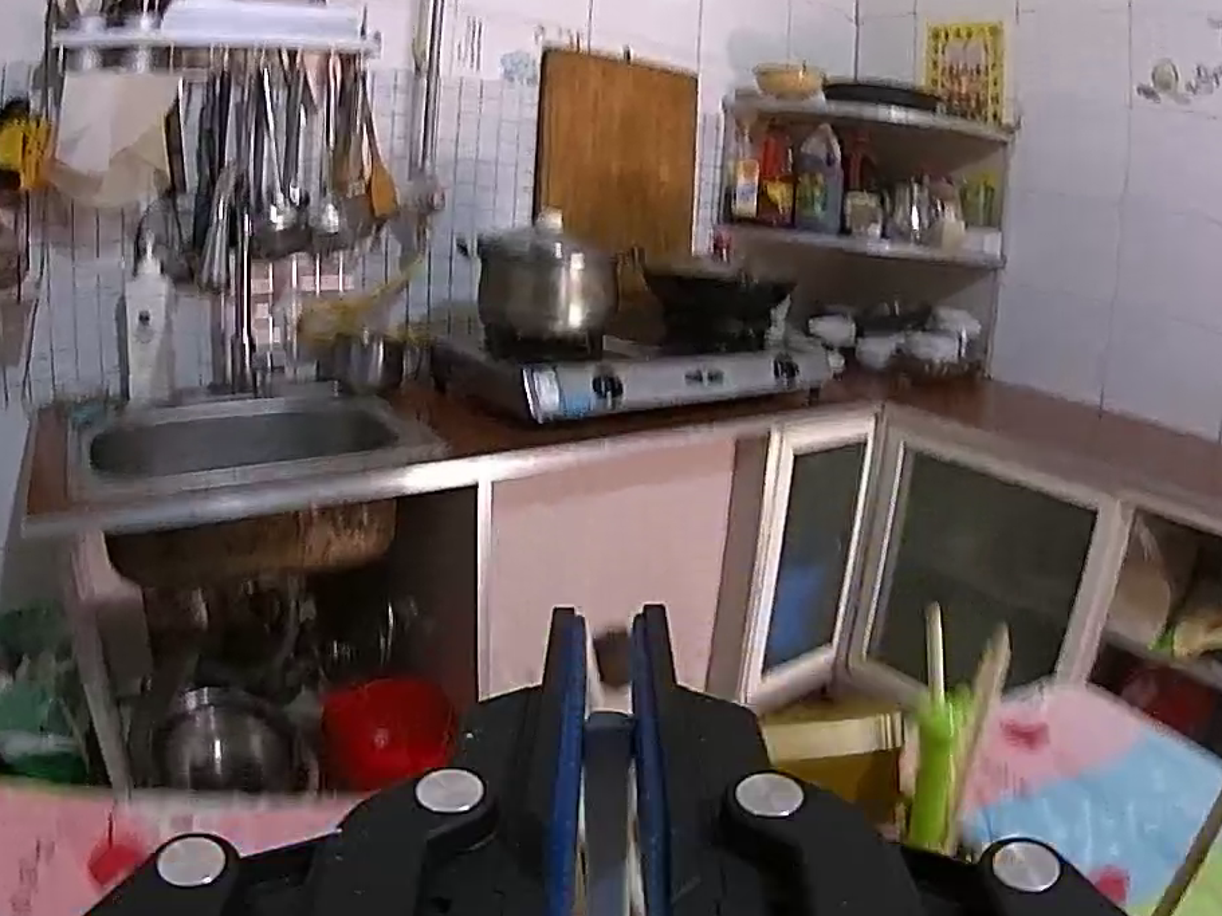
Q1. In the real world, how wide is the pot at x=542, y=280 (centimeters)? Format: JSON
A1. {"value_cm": 24}

